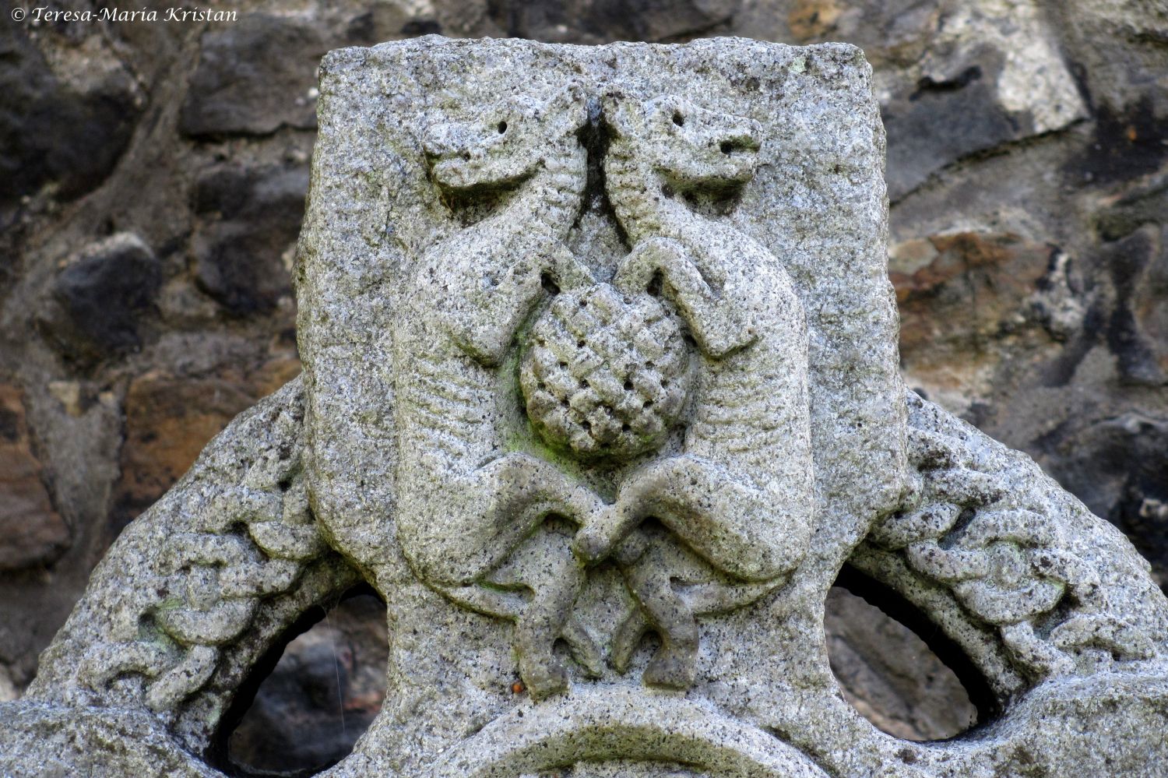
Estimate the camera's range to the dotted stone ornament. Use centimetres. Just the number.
98.7
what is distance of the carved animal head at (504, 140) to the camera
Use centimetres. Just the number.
102.7
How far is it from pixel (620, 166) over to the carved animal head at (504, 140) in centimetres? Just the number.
5.9
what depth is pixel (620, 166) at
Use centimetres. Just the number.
102.7
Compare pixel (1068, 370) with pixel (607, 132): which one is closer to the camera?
pixel (607, 132)
